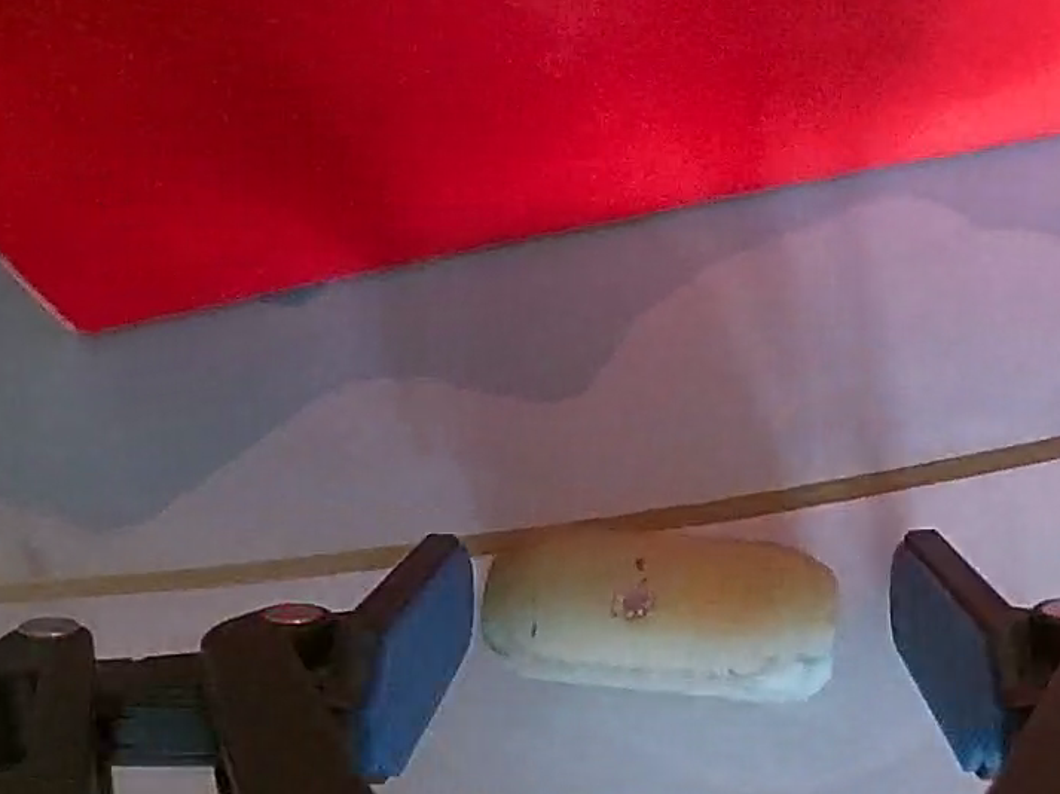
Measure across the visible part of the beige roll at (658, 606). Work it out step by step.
Physical size ≈ 2.3 cm
Endpoints: (651, 689), (665, 534)
Size in the image = √((665 - 651)² + (689 - 534)²) = 156 px
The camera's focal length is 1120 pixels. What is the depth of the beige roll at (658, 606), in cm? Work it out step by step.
Depth = focal length · physical size / size in the image = 1120 · 2.3 / 156 = 16.5 cm
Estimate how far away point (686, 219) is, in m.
0.204
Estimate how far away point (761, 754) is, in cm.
15.7
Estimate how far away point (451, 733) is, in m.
0.162
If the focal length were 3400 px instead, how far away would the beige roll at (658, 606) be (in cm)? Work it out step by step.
Depth = focal length · physical size / size in the image = 3400 · 2.3 / 156 = 50.1 cm
